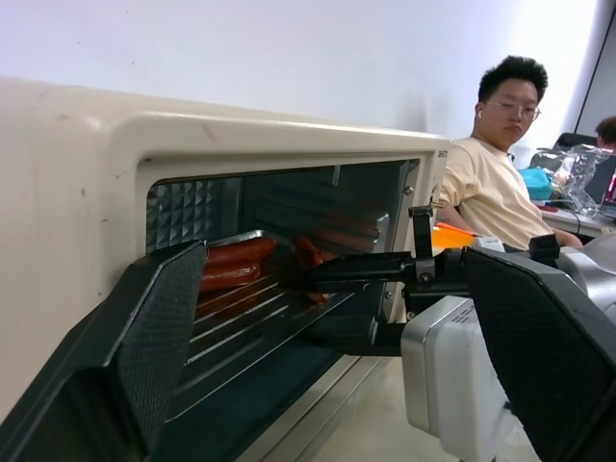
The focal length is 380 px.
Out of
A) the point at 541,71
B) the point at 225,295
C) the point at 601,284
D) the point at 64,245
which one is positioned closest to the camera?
the point at 64,245

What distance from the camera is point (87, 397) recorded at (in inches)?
2.21

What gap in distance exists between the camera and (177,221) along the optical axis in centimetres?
33.4

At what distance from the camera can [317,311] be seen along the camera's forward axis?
261 mm

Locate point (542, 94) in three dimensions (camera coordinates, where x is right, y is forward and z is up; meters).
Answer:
(0.665, 1.058, 0.388)

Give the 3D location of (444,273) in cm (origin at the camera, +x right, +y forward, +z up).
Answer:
(7.5, 20.7, -2.3)

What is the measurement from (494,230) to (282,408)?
39.75 inches

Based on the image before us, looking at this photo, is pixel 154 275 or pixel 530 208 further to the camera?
pixel 530 208

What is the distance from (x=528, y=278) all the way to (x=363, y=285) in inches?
6.84

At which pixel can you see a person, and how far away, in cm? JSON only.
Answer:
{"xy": [491, 184], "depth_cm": 109.3}

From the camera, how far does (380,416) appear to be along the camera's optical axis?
0.876ft

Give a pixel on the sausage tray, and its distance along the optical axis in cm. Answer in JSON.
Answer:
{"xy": [245, 299], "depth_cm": 27.2}

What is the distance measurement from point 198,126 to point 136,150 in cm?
2.0

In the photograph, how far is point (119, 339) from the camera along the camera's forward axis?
59mm

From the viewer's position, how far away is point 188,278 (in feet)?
0.30

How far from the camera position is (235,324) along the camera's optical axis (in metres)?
0.24

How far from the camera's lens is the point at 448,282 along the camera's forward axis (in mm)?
201

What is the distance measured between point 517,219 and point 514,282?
1.14 m
